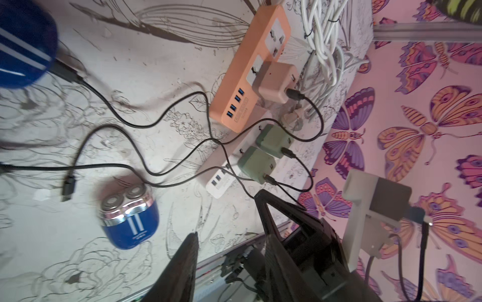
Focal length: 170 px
**Question:** how far the white power strip at [216, 180] from gripper fingers
Give it in inches.
**Answer:** I estimate 6.4 in.

**Question:** Would lining up on the orange power strip at [268, 33] mean heading right?
**Answer:** yep

**Question:** State the up/down offset of the orange power strip at [268, 33] from the gripper's pointing line in the gripper frame. Give it in inches.
**Answer:** You need 4.5 in up.

